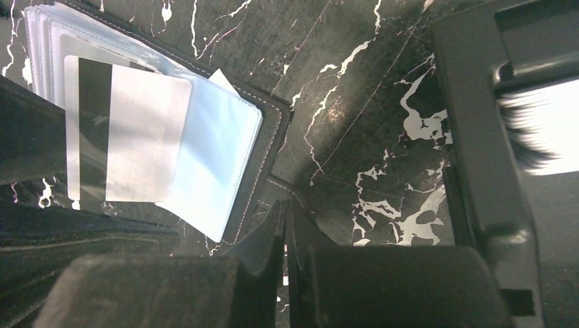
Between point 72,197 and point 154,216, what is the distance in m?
0.058

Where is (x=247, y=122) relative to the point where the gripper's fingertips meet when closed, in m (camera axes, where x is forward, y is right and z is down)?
(0.002, -0.020, -0.042)

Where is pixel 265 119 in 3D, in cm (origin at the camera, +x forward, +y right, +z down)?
(15.2, -1.3, -2.4)

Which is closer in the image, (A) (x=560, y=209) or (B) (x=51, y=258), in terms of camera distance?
(B) (x=51, y=258)

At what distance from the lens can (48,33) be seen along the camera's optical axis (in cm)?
14.6

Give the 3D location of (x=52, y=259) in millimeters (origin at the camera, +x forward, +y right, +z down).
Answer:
(88, -71, 28)

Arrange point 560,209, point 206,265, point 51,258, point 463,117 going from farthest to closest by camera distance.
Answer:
point 560,209 > point 51,258 > point 463,117 > point 206,265

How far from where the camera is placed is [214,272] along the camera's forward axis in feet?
0.104

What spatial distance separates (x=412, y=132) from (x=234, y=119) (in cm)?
8.6

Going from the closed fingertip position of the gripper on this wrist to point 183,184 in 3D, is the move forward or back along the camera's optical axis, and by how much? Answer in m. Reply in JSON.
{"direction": "forward", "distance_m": 0.032}

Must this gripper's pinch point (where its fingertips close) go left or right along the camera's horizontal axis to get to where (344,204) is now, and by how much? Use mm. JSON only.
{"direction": "right", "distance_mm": 30}

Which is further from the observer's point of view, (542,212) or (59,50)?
(59,50)

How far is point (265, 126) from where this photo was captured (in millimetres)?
153

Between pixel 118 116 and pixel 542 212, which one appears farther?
pixel 118 116

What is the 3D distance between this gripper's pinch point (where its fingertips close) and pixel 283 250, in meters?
0.064

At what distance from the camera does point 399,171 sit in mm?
137

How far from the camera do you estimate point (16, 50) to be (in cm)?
19.9

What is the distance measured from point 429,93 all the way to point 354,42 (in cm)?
3.7

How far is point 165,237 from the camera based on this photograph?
5.00 inches

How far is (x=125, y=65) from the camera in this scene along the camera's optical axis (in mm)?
144

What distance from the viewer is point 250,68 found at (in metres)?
0.143

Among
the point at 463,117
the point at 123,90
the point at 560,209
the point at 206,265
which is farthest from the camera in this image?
the point at 123,90

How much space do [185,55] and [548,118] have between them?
0.150m

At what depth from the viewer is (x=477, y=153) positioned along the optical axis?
0.207 feet

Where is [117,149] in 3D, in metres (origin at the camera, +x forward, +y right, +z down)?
(0.161, -0.095, -0.009)

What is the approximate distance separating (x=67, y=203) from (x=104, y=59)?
167mm
